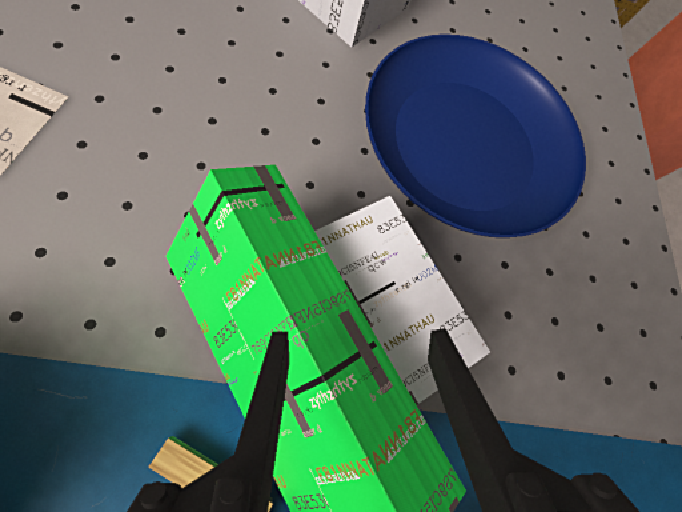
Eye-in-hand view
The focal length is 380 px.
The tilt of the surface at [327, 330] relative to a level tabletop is 27°.
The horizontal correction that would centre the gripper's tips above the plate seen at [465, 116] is 219 mm.
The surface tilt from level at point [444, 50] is 42°.
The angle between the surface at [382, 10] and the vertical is 0°.
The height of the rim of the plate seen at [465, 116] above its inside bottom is 22 mm.
